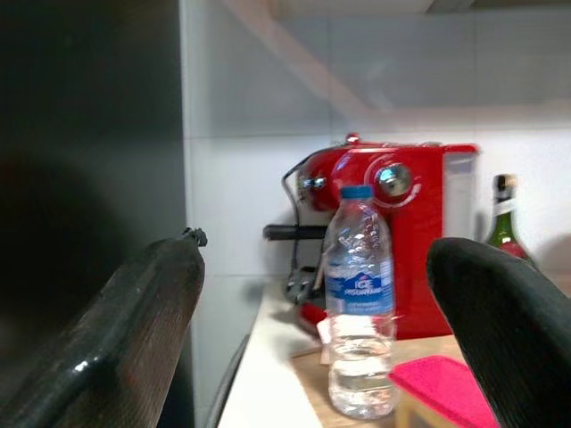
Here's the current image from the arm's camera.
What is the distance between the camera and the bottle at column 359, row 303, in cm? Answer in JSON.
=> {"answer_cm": 31.6}
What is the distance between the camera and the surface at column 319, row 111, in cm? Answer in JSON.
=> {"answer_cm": 71.4}
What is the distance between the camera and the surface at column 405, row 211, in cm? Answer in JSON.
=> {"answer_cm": 48.9}
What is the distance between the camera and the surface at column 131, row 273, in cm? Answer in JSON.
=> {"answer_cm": 7.0}
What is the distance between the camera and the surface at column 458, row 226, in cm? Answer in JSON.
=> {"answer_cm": 50.2}
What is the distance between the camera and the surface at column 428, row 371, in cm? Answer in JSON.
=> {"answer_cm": 27.6}
